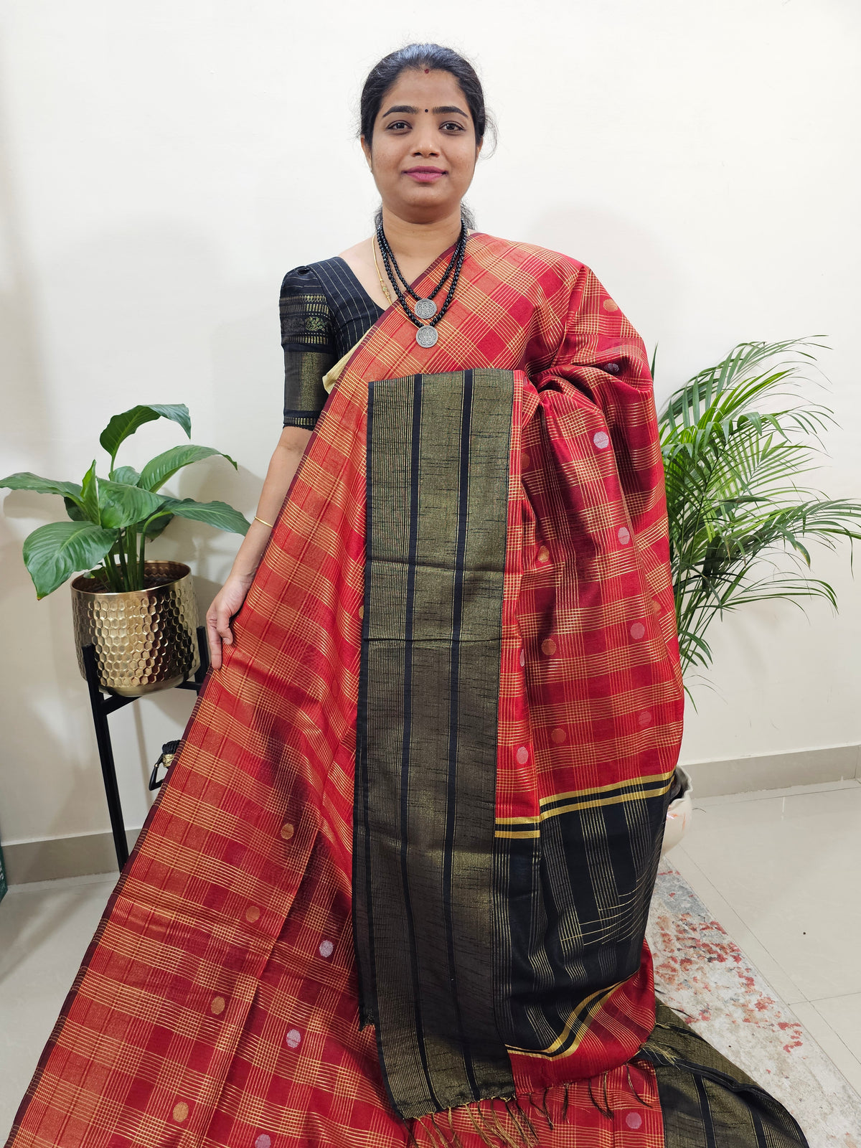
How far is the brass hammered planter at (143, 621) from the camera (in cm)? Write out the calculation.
Endpoints: (145, 562), (145, 694)
Actual size ≈ 21.9 cm
Size in the image = 694 − 562 = 132 px
Focal length ≈ 800 px
Distance from the camera = focal length × actual size / size in the image = 800 × 21.9 / 132 = 132.7 cm
